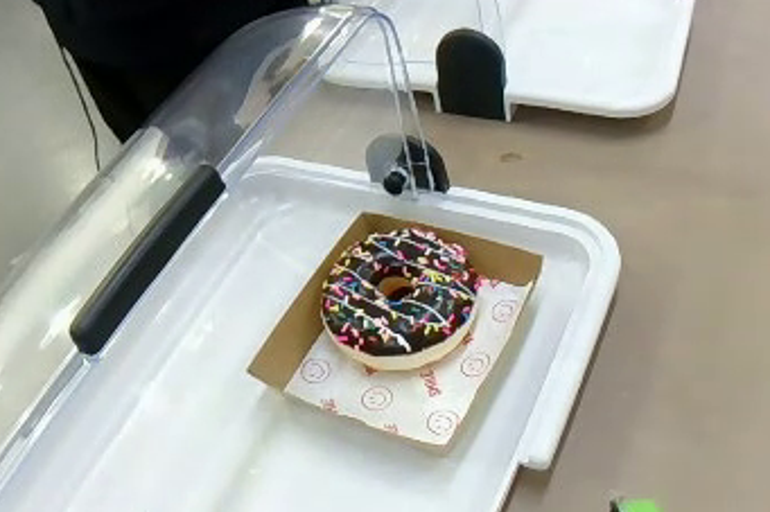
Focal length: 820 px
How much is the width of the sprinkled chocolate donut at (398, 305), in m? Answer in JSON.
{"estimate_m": 0.089}
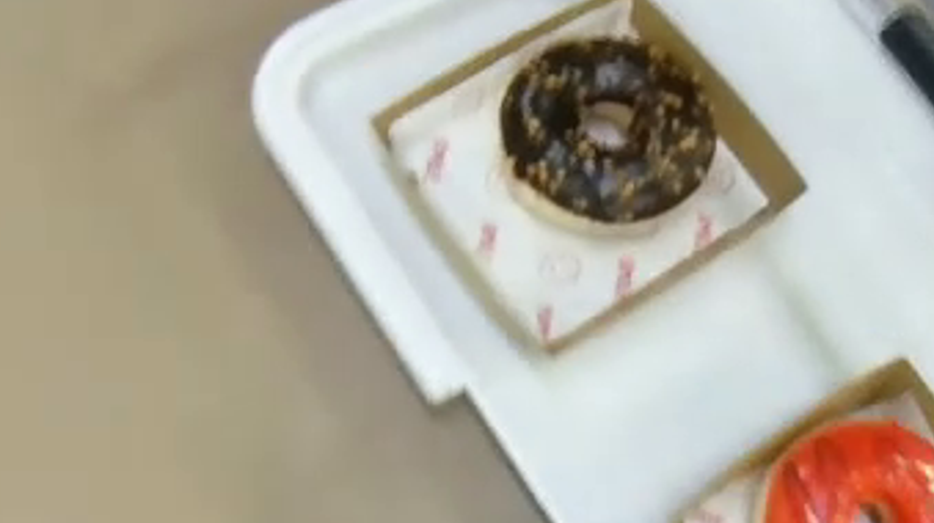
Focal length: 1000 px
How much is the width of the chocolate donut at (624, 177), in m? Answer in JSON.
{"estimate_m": 0.089}
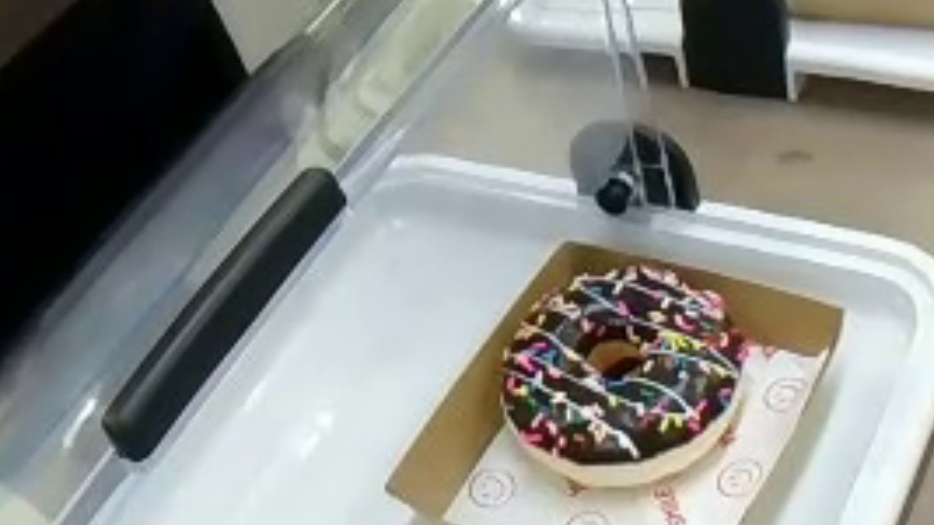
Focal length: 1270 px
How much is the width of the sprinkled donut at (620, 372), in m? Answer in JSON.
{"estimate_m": 0.089}
